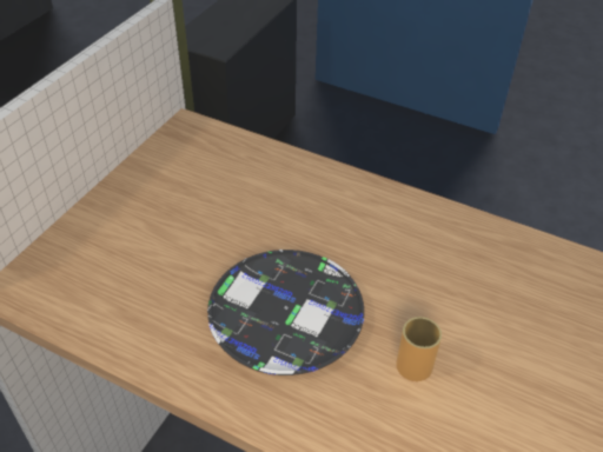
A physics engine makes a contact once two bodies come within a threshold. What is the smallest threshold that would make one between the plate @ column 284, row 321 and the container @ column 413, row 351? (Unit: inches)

2.3

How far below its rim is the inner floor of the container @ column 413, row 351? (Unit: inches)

2.7

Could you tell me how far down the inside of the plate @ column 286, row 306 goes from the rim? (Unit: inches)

0.6

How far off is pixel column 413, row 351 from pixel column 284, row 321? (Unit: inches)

8.0

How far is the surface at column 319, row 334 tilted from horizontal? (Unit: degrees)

0

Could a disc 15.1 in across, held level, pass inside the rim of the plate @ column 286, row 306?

No.

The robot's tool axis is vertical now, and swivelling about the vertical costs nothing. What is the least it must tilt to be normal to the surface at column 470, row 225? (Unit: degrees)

0

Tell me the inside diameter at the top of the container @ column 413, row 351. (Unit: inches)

1.8

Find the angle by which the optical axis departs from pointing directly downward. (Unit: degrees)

45

